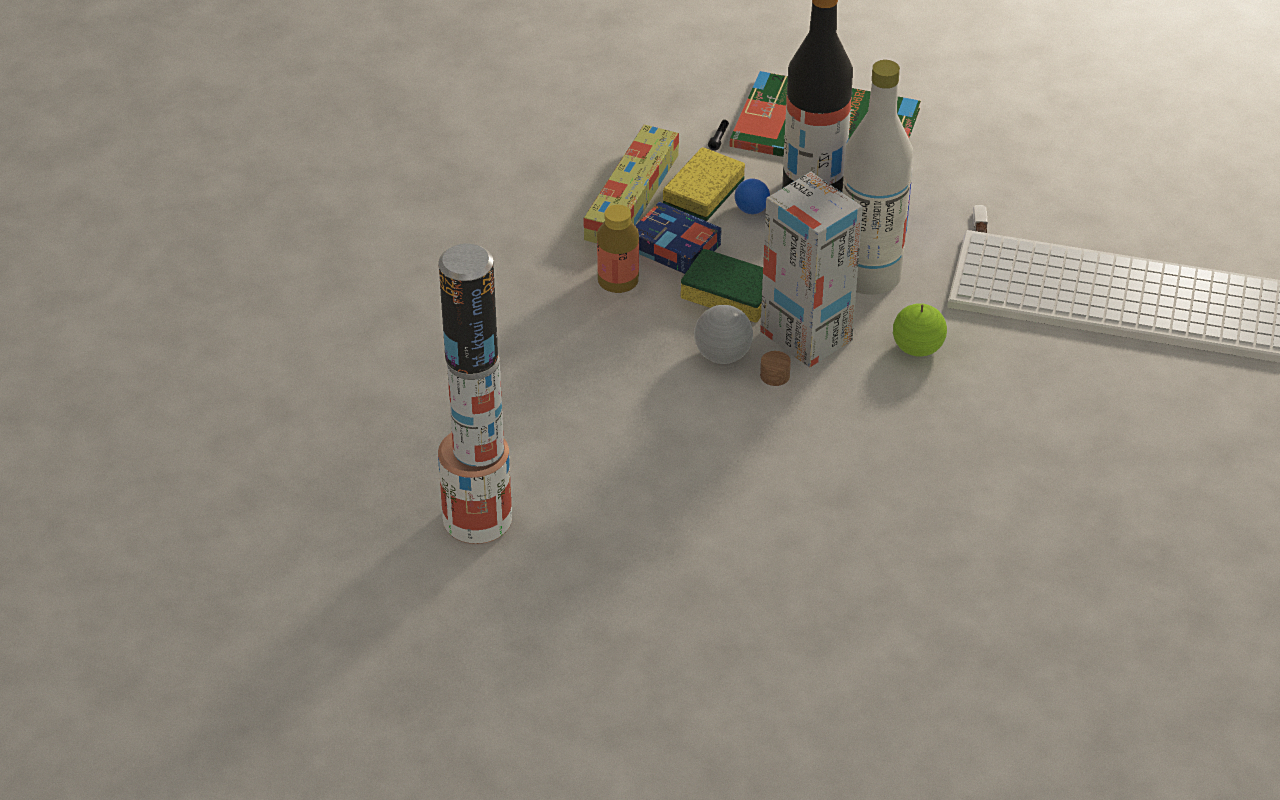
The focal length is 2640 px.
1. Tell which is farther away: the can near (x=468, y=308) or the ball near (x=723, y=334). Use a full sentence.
Of the can near (x=468, y=308) and the ball near (x=723, y=334), the one sitting further away is the ball.
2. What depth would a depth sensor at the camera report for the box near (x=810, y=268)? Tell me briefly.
The box near (x=810, y=268) is at a depth of 2.89 meters.
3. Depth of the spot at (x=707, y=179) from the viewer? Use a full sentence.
The spot at (x=707, y=179) appears at a camera distance of 3.19 meters.
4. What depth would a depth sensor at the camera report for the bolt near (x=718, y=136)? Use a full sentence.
From the lens, the bolt near (x=718, y=136) is about 3.27 meters away.
